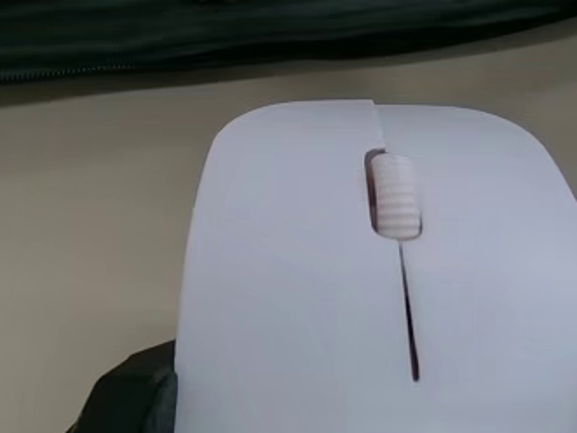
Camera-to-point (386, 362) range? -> 0.078 m
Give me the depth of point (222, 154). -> 0.105 m
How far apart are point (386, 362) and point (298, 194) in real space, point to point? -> 0.029 m
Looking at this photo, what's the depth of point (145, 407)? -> 0.073 m
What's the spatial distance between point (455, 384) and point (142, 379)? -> 0.036 m
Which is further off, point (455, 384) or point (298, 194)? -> point (298, 194)
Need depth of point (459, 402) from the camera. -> 0.075 m
